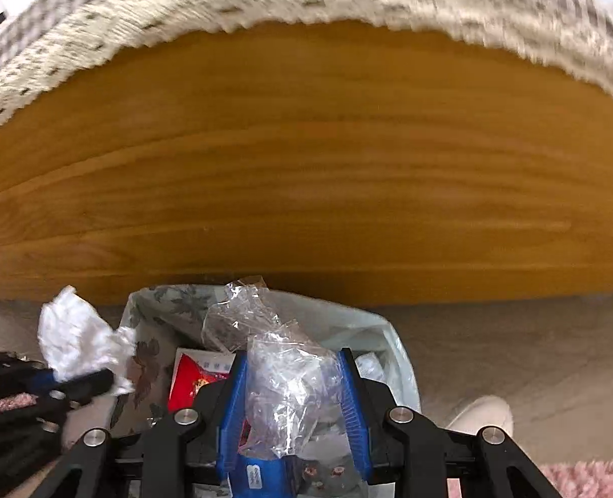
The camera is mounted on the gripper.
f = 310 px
> Does pixel (509, 268) fall at a range of less than 5in from the camera? Return a boolean.
false
> Does pixel (406, 369) fall at a range of less than 5in from the camera? Return a boolean.
false
> Does pixel (200, 294) fall at a range of less than 4in from the camera? Return a boolean.
false
